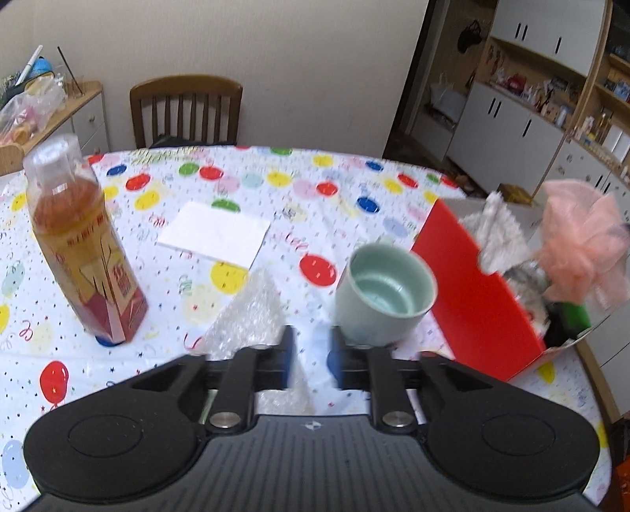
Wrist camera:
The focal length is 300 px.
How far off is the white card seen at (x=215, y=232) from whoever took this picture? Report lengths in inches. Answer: Maybe 13.6 in.
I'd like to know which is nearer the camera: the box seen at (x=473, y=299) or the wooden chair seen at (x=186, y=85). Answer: The box.
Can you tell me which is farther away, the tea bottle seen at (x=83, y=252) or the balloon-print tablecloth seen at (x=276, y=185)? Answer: The balloon-print tablecloth is deeper.
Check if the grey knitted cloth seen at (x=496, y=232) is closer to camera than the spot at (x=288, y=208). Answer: Yes.
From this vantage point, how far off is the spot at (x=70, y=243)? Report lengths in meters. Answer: Looks like 0.143 m.
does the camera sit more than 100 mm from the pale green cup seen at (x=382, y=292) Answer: Yes.
